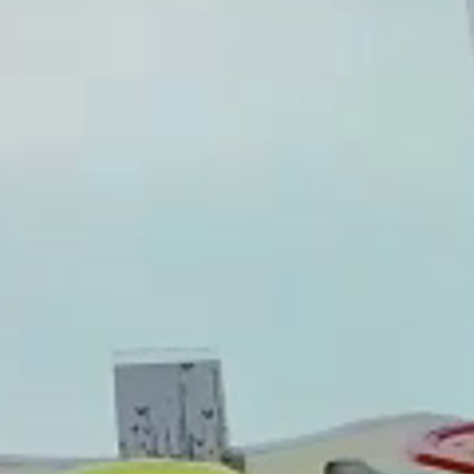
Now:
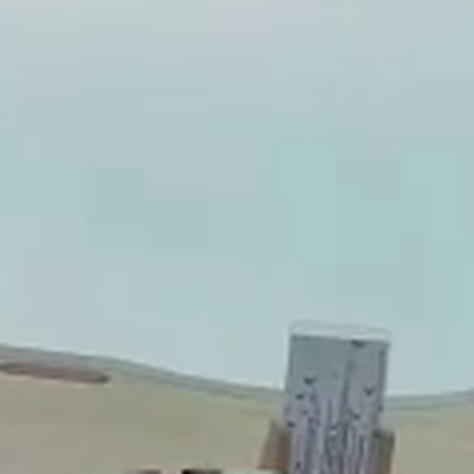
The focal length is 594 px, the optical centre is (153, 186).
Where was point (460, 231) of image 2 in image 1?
[313, 287]
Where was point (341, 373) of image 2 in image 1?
[175, 398]
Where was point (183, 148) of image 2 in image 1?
[24, 245]
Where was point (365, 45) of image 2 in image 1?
[188, 125]
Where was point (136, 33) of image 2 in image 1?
out of view
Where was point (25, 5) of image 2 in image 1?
out of view
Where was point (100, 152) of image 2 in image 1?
out of view
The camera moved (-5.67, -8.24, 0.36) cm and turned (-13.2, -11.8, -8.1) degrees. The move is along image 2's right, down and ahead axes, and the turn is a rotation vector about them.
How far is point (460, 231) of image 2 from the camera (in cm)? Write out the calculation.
Match in image 1: (313, 287)
Lens distortion: too large to triangulate
Estimated depth ≈ 105.6 cm
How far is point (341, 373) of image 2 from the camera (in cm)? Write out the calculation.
Match in image 1: (175, 398)
Lens distortion: too large to triangulate
Estimated depth ≈ 45.8 cm
